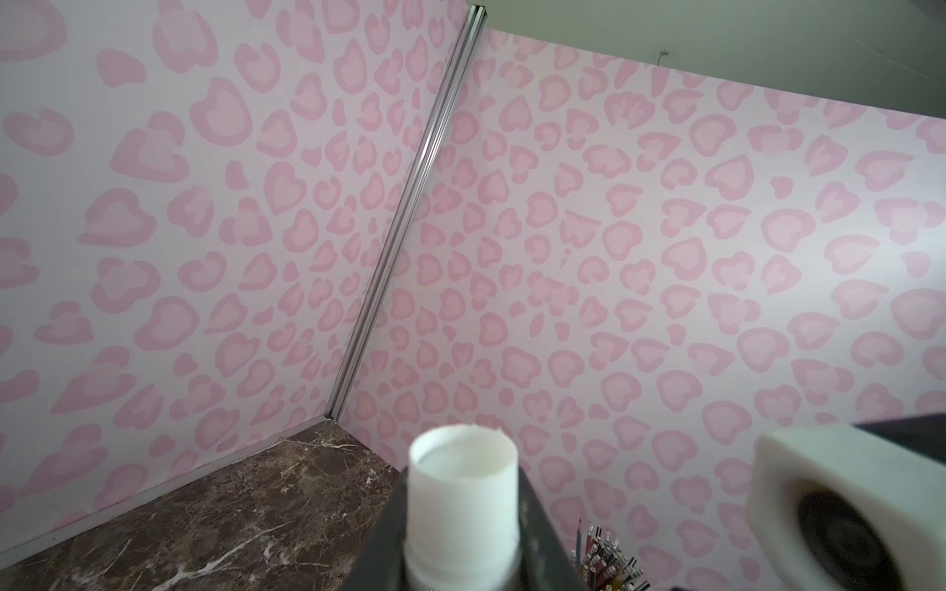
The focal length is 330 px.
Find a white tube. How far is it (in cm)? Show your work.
Pixel: (461, 544)
Edge pixels: (407, 507), (517, 507)
Size in pixels = 517 − 407 = 110 px
Actual size ≈ 2.2 cm
Depth = focal length × actual size ÷ size in pixels = 330 × 2.2 ÷ 110 = 6.6 cm
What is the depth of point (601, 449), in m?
0.657
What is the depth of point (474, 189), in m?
0.752
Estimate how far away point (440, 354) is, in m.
0.776
